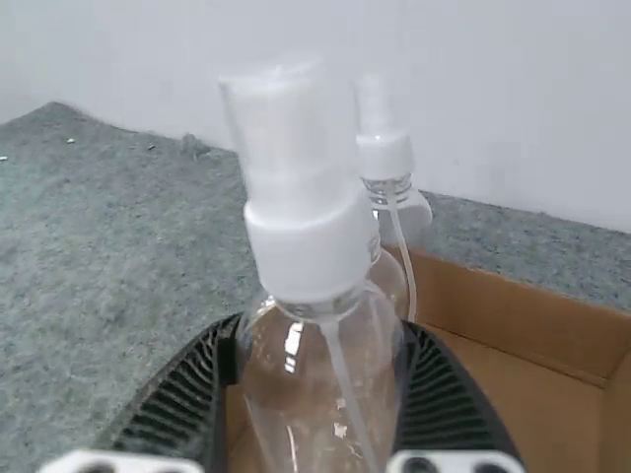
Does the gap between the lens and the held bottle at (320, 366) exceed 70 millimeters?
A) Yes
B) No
A
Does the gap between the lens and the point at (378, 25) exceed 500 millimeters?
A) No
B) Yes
A
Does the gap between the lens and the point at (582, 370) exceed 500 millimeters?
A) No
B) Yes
A
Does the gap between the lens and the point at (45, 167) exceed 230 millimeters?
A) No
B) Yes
B
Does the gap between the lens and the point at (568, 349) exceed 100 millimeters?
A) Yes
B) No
A
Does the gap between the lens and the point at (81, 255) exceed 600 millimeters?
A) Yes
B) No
B
